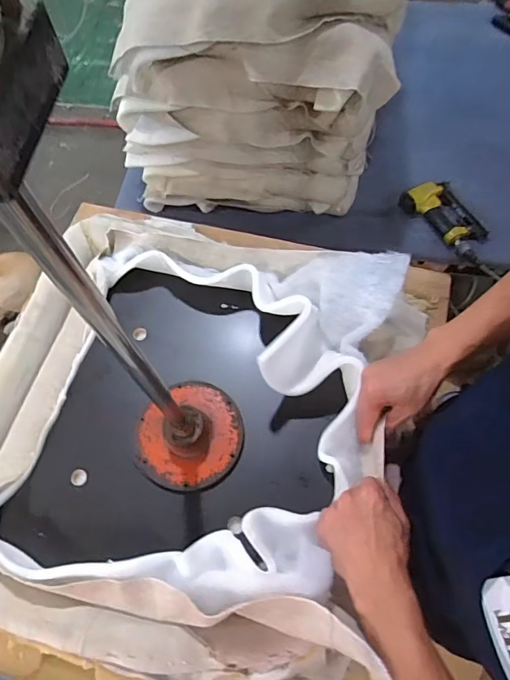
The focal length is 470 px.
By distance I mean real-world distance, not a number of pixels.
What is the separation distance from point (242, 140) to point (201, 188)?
7.62 inches

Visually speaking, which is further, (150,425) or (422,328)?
(422,328)

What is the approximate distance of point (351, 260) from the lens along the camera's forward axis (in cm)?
63.8

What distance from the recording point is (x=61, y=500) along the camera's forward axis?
609 millimetres

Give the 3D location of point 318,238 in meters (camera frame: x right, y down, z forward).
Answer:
(0.157, -0.250, 1.156)

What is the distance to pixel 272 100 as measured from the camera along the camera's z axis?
91.6 centimetres

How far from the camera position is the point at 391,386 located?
525 millimetres

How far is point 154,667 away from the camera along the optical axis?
20.20 inches

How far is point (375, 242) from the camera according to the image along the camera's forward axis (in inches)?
44.28

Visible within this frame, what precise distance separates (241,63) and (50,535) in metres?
0.843

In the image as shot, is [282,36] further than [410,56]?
No

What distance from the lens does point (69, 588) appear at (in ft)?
1.716

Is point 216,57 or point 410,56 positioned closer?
point 216,57

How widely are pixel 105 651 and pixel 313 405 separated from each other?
0.382 meters

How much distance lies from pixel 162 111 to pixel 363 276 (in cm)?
61.1

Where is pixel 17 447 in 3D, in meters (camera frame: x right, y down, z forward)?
(-0.317, 0.143, 0.624)

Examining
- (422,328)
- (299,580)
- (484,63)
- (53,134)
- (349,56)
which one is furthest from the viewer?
(53,134)

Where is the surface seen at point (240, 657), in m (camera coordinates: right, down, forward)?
(-0.016, 0.344, 0.507)

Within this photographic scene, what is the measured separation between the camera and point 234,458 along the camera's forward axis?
2.010 ft

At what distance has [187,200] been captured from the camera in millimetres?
1172

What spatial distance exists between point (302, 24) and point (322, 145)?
240 mm

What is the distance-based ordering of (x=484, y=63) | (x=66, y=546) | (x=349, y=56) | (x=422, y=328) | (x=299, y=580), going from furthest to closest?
(x=484, y=63) > (x=349, y=56) > (x=422, y=328) > (x=66, y=546) > (x=299, y=580)

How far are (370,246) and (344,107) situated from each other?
1.142 feet
